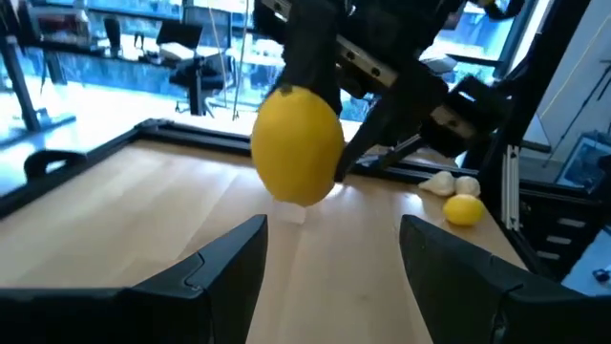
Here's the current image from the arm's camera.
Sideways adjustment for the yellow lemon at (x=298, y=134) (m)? left by 0.015 m
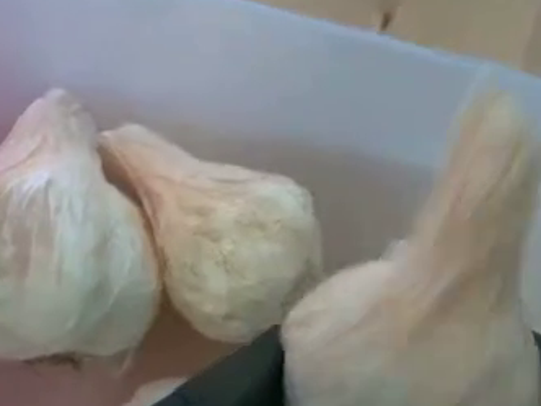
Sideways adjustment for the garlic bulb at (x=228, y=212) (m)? left by 0.032 m
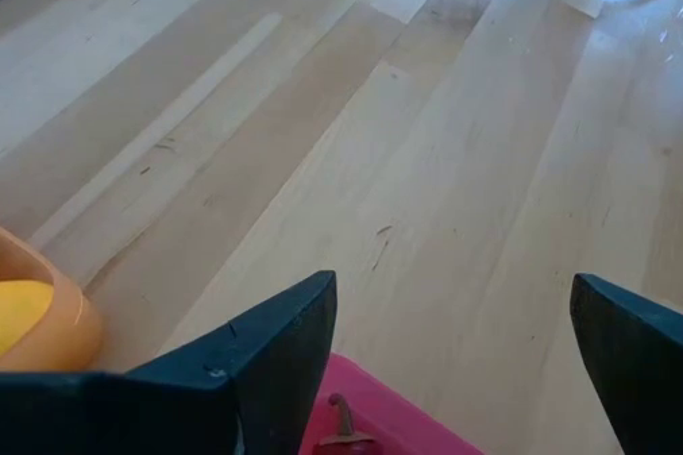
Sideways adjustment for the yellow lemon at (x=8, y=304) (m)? left by 0.164 m
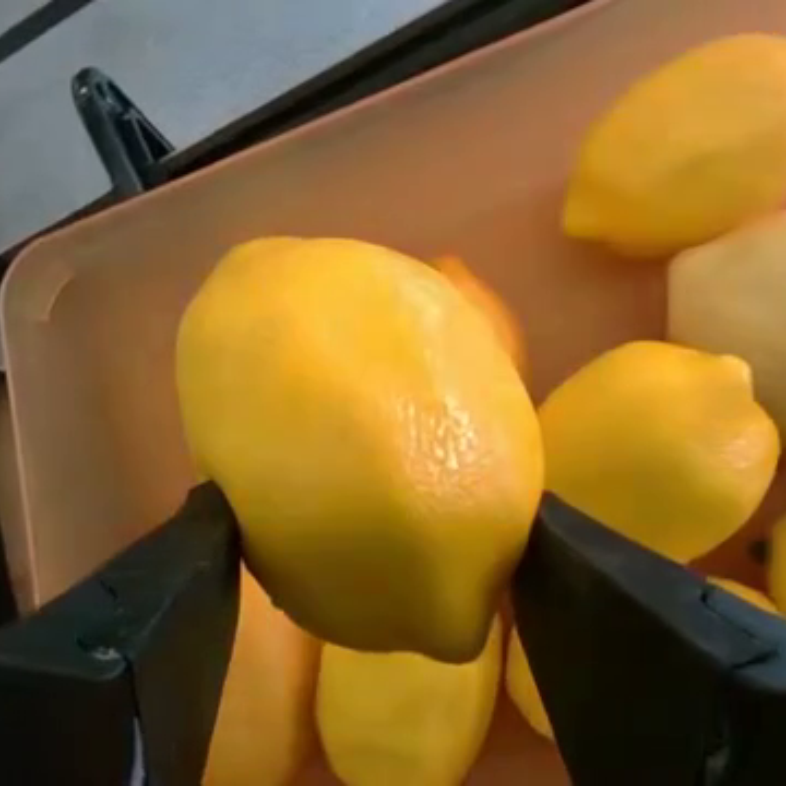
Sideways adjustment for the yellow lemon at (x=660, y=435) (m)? right by 0.073 m
